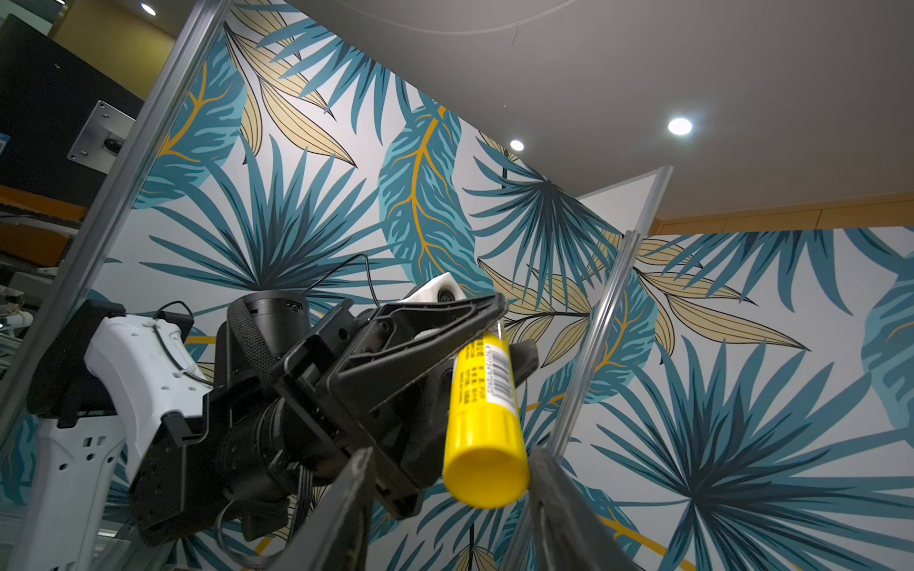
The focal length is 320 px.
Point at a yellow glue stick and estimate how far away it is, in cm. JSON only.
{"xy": [487, 472], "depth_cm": 9.4}
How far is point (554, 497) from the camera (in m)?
0.077
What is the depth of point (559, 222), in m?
0.789
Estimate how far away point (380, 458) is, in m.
0.147
